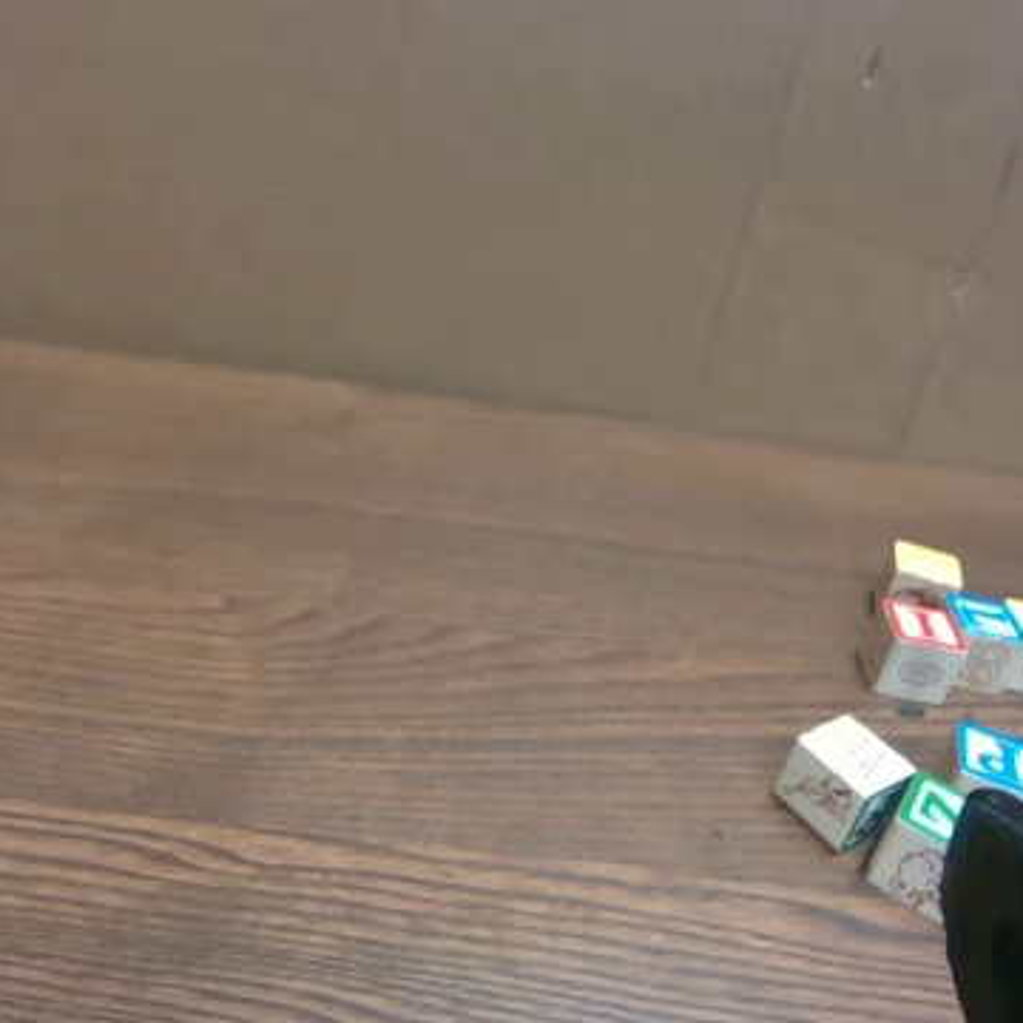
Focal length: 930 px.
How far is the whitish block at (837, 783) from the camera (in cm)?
32.6
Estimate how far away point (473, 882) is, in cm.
28.9
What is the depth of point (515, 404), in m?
0.618
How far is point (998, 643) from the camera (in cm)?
39.4
